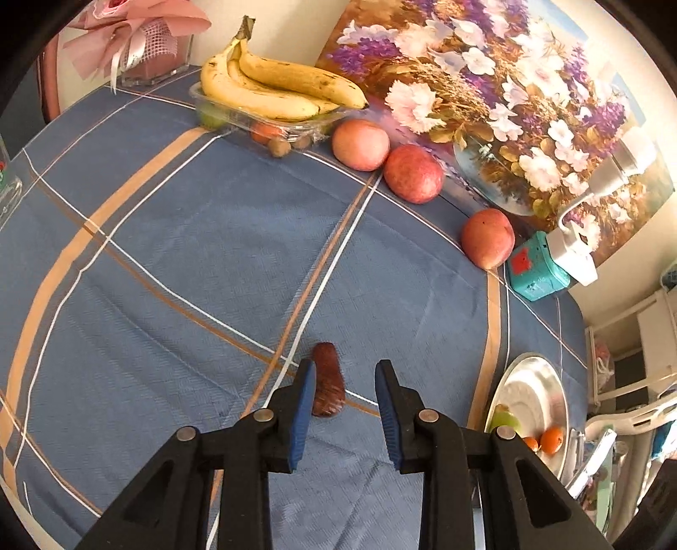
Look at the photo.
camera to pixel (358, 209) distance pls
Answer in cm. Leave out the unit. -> 27.1
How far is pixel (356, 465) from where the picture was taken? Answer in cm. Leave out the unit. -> 17.4
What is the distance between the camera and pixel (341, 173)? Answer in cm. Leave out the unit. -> 28.6
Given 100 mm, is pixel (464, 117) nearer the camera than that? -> no
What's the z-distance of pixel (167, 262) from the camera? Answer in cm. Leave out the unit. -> 17.8
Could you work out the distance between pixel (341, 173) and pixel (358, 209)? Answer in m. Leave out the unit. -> 0.057
